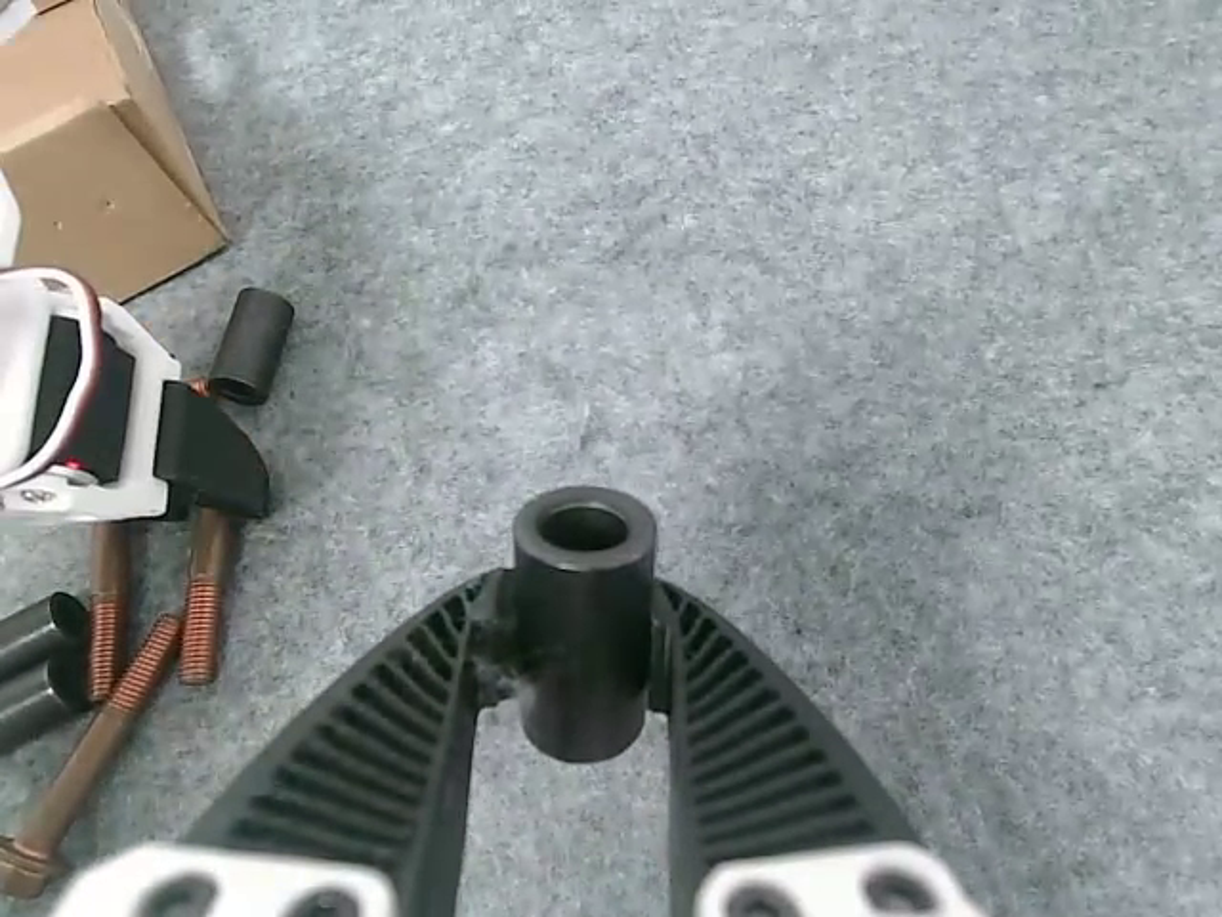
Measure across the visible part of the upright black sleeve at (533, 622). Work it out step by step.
True size ~ 2.4 cm
Opposite edges: (468, 620), (651, 627)
Apparent size = sqrt((651 - 468)**2 + (627 - 620)**2) = 183 px
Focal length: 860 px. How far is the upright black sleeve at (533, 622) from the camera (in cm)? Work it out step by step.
Depth = focal length * true size / apparent size = 860 * 2.4 / 183 = 11.3 cm
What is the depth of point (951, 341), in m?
0.26
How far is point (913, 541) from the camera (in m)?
0.23
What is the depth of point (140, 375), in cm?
20.9
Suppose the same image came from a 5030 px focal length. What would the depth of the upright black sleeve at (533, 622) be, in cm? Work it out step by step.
Depth = focal length * true size / apparent size = 5030 * 2.4 / 183 = 66.0 cm
